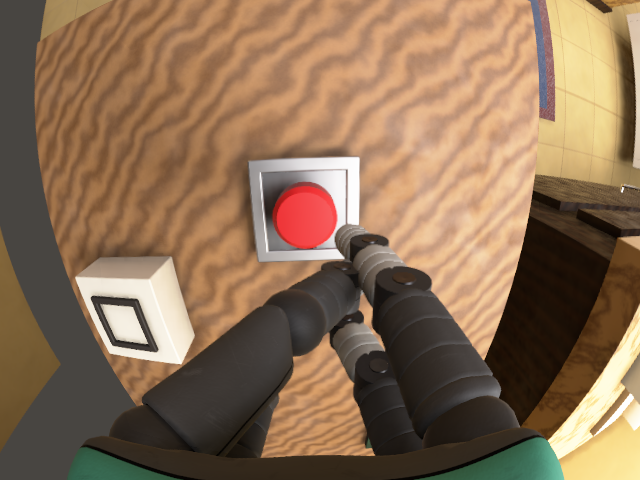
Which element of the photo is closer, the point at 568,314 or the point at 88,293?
the point at 88,293

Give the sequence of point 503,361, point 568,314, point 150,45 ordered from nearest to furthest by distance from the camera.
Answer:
point 150,45 → point 568,314 → point 503,361

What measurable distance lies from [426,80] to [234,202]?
0.211m

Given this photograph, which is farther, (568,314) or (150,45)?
(568,314)

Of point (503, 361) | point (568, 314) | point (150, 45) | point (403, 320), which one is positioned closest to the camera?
point (403, 320)

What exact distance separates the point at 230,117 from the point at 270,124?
37 mm

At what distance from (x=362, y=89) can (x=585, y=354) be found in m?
0.513

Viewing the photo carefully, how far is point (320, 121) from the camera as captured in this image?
22.7 cm

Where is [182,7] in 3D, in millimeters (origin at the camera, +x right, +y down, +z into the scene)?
(-129, -218, 176)

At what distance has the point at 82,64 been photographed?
182 mm

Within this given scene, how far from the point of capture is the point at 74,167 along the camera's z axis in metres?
0.225

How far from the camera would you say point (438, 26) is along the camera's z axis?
192mm

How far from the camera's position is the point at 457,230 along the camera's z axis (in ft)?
0.884

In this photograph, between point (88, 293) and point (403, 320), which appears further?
point (88, 293)

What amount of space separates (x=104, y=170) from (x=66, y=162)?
0.067 meters

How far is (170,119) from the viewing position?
21.8cm

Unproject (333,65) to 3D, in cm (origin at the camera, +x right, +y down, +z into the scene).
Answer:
(1.2, -15.0, 20.9)

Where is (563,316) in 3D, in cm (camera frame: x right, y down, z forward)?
(47.1, 14.8, 38.3)

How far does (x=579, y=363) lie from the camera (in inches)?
11.51

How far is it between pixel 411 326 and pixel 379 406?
0.122 ft

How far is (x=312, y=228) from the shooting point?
0.221 m

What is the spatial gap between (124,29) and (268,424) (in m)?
0.342

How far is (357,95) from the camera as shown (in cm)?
21.9
